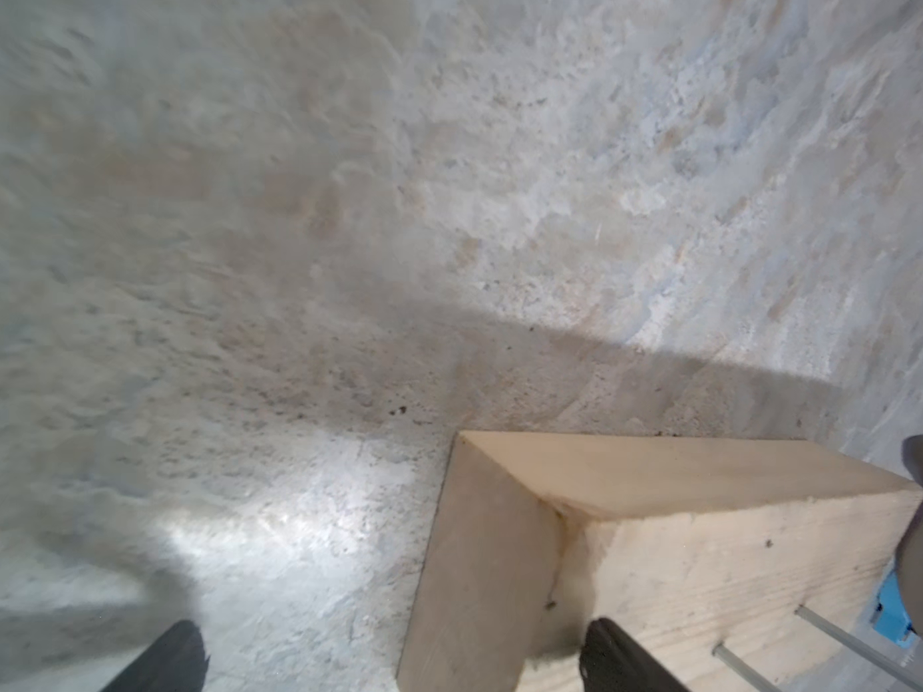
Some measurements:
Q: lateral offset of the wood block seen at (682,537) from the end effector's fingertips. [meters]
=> Right: 0.064m.
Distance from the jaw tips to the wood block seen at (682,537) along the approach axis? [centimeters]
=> Approx. 1.1cm.
